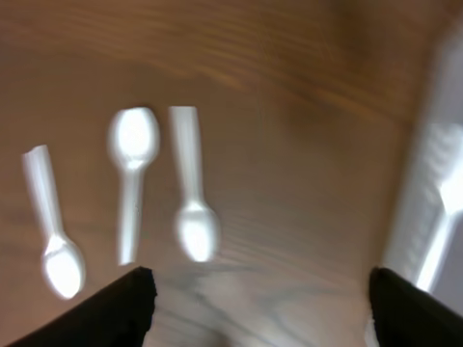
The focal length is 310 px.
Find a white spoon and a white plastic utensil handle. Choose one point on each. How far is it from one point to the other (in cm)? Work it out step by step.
White spoon: pixel (133, 134), depth ≈ 33.7 cm
White plastic utensil handle: pixel (37, 162), depth ≈ 34.6 cm
Offset across the image ≈ 11.6 cm
Depth offset = 34.6 − 33.7 = 0.9 cm
Straight-line distance = √(offset across the image² + depth offset²) = √(11.6² + 0.9²) = 11.6 cm
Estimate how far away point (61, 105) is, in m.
0.346
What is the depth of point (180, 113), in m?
0.339
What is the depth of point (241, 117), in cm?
33.6
